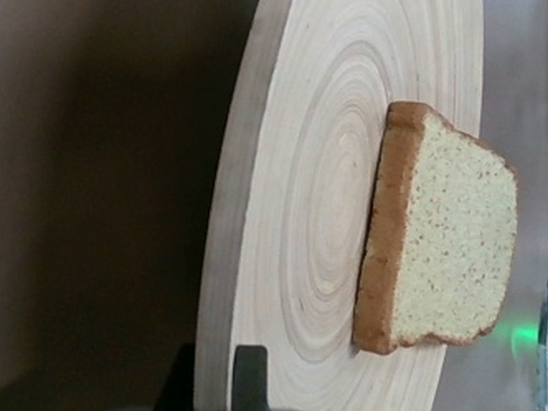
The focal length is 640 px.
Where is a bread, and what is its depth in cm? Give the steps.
Location: (443, 225)
Edge pixels: (423, 340), (458, 130)
Size in pixels = √((458 − 423)² + (340 − 130)²) = 213 px
Real size ≈ 10.2 cm
Depth = focal length × real size ÷ size in pixels = 640 × 10.2 ÷ 213 = 30.6 cm
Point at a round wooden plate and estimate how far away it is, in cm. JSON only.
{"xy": [370, 9], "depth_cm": 24.1}
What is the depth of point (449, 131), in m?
0.297
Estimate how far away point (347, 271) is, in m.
0.268
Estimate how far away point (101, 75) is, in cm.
17.8
